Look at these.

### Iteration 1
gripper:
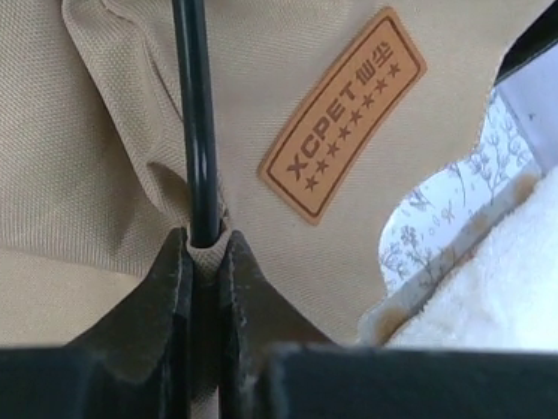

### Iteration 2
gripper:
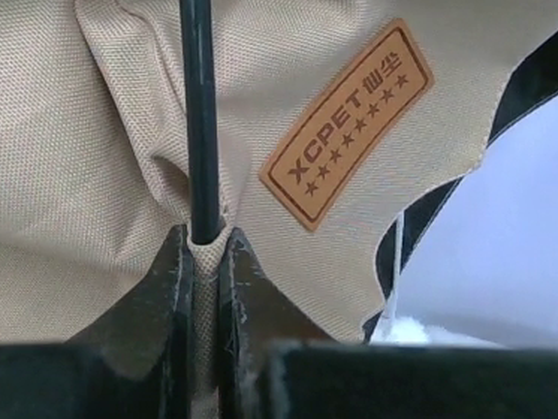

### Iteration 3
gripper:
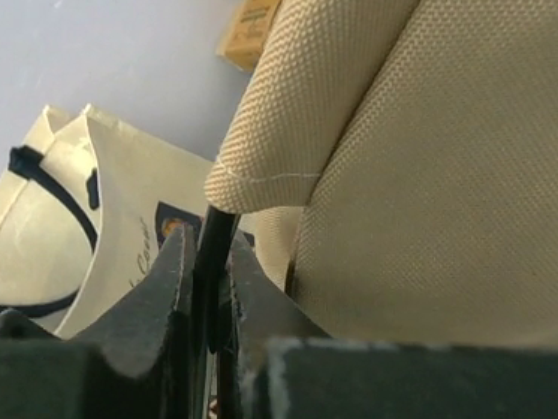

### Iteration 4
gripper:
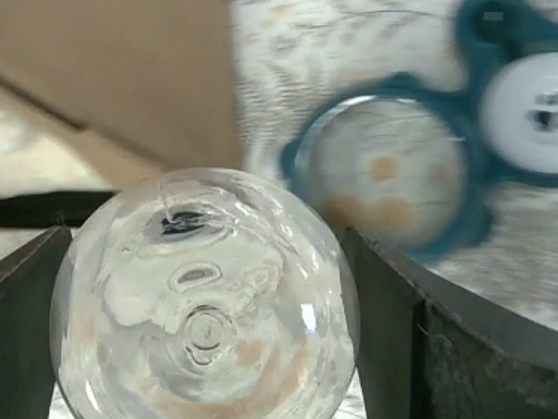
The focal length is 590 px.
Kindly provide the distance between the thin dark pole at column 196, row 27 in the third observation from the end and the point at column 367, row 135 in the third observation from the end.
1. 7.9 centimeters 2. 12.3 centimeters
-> 1.
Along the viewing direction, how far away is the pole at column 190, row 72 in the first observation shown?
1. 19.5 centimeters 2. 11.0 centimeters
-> 2.
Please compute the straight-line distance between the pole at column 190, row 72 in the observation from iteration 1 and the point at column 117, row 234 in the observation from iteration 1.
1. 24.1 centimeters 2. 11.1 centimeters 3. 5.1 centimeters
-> 3.
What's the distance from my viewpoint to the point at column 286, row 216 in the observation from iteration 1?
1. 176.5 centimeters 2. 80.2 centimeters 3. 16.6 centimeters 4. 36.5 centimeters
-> 3.
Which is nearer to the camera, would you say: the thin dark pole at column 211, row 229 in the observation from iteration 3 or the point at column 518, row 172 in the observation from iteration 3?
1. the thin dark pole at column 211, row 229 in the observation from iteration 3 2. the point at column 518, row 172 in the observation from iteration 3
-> 1.
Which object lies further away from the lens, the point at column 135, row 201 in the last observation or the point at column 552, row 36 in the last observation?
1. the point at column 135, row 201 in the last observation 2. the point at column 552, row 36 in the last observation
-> 2.
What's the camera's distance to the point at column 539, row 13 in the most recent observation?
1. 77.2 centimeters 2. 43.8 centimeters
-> 2.
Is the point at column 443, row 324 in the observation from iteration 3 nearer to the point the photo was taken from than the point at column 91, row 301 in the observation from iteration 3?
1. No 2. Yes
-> 2.
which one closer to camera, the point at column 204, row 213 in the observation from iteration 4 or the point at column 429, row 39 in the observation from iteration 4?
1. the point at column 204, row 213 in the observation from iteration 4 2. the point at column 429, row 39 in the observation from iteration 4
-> 1.
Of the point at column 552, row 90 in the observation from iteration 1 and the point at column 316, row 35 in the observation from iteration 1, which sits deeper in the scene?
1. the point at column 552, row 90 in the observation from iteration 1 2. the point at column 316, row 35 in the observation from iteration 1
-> 1.
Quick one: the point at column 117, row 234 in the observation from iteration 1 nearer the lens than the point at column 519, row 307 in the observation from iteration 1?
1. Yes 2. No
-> 1.
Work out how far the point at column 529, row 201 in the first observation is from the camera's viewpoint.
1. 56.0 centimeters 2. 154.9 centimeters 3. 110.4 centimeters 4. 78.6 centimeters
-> 1.
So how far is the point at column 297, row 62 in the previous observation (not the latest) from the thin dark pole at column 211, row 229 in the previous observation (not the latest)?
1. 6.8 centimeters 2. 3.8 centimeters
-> 2.
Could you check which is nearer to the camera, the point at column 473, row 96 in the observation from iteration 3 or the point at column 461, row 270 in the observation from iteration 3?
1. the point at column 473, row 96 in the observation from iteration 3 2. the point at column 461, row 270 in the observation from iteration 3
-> 1.
